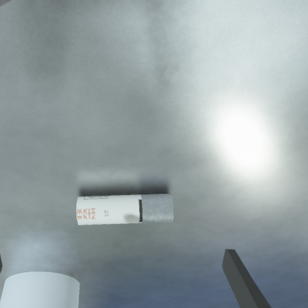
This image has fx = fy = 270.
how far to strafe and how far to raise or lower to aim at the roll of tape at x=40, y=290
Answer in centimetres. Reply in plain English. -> Roughly 8.5 cm left and 17.1 cm down.
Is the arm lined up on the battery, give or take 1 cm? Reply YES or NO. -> NO
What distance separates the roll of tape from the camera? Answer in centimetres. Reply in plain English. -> 31.0 cm, roughly.
